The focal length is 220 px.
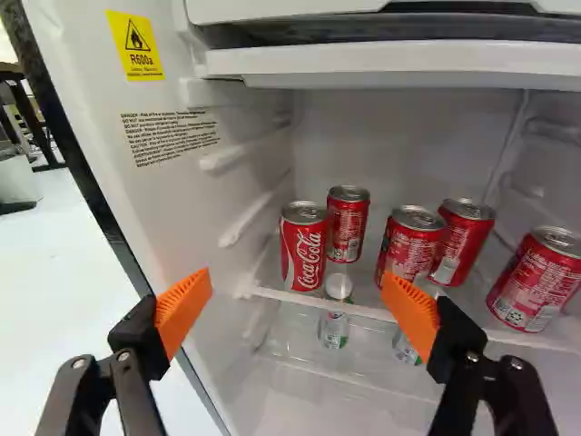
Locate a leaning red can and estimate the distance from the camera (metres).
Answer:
(462, 241), 0.244 metres

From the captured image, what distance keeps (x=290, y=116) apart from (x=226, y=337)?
366 millimetres

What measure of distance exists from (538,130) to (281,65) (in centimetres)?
39.2

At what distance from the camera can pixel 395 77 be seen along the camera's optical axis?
0.15 m

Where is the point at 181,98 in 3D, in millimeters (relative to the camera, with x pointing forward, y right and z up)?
(158, -88, 96)

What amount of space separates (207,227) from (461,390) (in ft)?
0.68

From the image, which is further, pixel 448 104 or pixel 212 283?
pixel 448 104

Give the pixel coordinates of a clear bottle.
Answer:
(335,329)

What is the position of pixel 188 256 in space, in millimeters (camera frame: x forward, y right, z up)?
(188, -98, -25)

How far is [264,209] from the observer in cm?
33.1

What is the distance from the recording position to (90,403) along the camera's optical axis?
96 mm

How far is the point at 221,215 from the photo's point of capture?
229 millimetres

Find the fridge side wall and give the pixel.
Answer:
(145, 172)

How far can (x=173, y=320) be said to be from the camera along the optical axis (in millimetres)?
125

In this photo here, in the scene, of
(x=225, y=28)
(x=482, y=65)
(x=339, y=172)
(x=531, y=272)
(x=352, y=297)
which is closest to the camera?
(x=482, y=65)

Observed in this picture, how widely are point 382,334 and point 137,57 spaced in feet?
1.57

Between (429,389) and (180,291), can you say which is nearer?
(180,291)

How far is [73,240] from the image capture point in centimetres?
101.2

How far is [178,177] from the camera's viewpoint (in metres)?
0.17

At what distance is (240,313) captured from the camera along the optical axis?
0.30 metres
